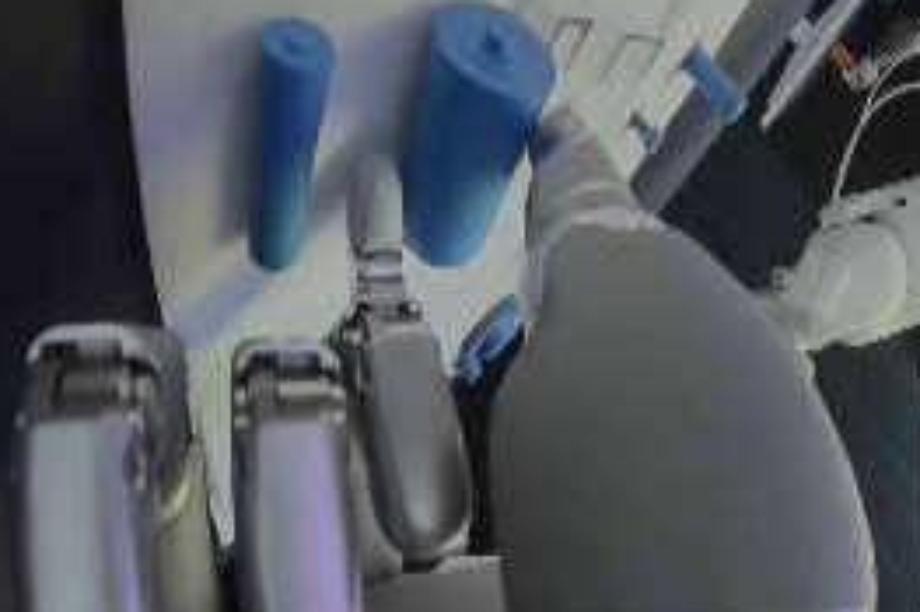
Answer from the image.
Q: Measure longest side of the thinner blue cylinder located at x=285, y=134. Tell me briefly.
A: Best guess, 0.049m.
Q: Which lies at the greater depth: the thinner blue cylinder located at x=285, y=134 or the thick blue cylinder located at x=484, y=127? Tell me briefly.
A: Farther: the thick blue cylinder
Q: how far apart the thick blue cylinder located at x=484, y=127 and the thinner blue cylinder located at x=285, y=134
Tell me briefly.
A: Somewhere around 0.050m.
